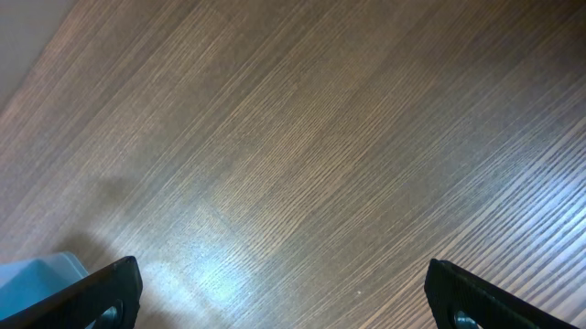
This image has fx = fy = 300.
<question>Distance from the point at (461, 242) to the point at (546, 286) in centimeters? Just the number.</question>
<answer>8.6</answer>
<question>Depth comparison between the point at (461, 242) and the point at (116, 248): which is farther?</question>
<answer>point at (116, 248)</answer>
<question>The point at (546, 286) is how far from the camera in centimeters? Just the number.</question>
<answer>28.2</answer>
